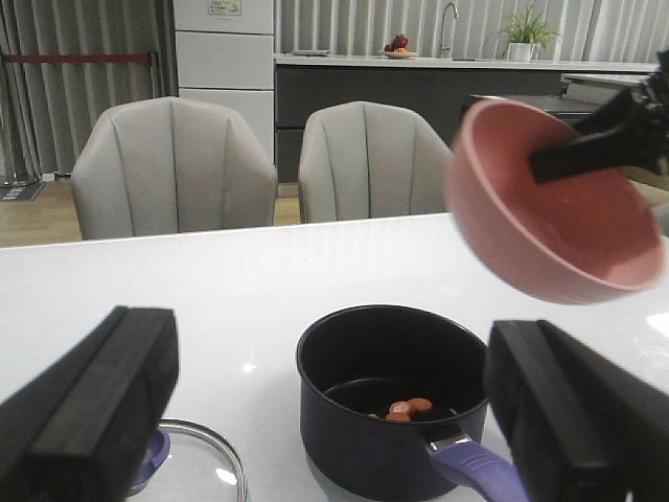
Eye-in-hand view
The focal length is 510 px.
Query: Which has the larger depth value, the spot at pixel 62,352 or the spot at pixel 630,387?
Result: the spot at pixel 62,352
Query: Need the closer of the spot at pixel 289,248 and the spot at pixel 172,142 to the camera.
Result: the spot at pixel 289,248
Query: Which one is more in the foreground, the spot at pixel 106,299 or the spot at pixel 117,257?
Result: the spot at pixel 106,299
Query: How much is the distance from the spot at pixel 630,387 to the spot at pixel 106,299? (in cm)
Result: 70.1 centimetres
Query: Checking: how far is the spot at pixel 208,172 from my camera right now? (in cm)
Result: 134.8 centimetres
